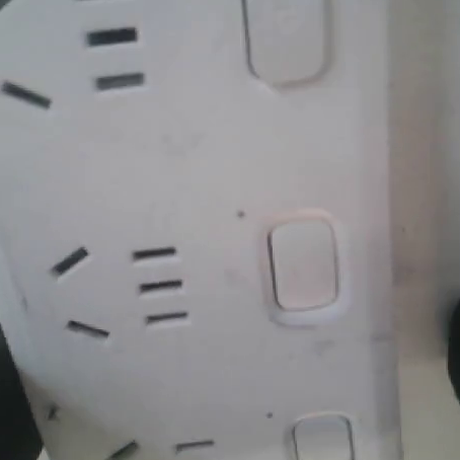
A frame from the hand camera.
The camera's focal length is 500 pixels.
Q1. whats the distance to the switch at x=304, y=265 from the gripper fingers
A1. 3.9 cm

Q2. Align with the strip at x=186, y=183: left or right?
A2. left

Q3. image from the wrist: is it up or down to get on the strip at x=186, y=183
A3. up

